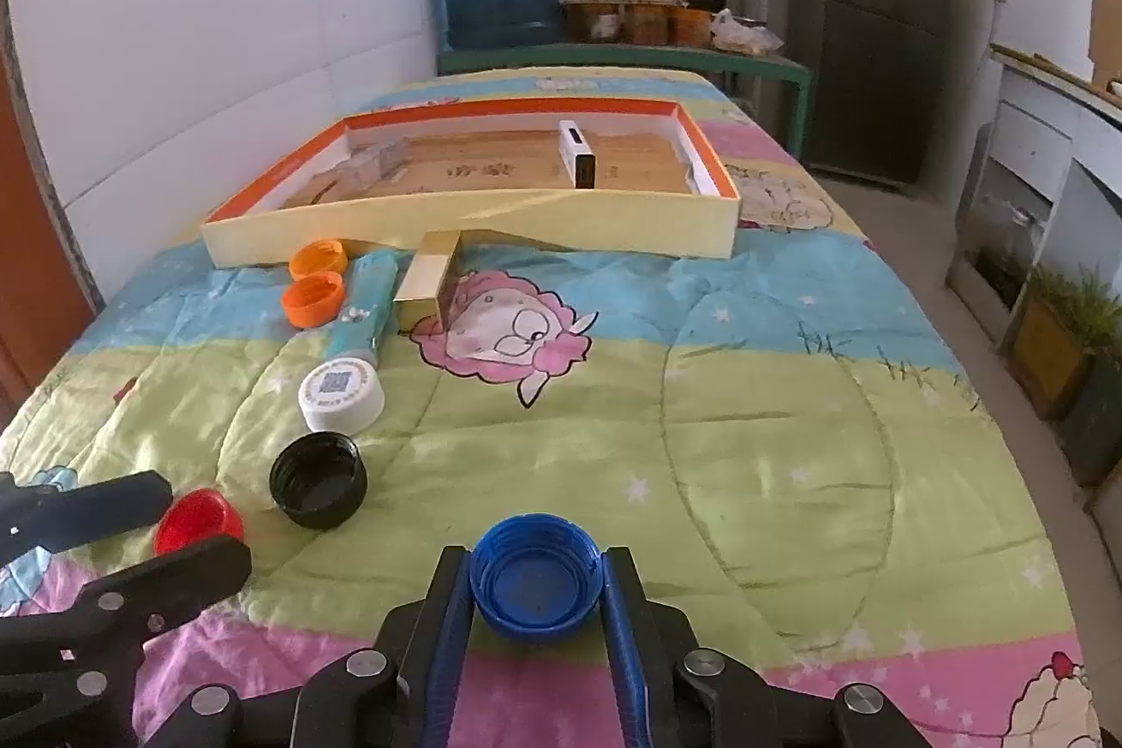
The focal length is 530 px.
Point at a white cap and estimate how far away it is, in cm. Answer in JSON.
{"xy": [343, 392], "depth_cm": 17.0}
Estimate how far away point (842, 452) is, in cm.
15.7
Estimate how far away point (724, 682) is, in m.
0.069
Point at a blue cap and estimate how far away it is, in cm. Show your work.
Location: (538, 566)
Opposite edges: (536, 514), (536, 642)
Apparent size = 642 - 514 = 128 px
Physical size ~ 3.0 cm
Distance from the camera = focal length * physical size / apparent size = 530 * 3.0 / 128 = 12.4 cm
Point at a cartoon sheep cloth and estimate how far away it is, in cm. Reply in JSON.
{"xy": [514, 331], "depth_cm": 20.9}
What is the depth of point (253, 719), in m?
0.062
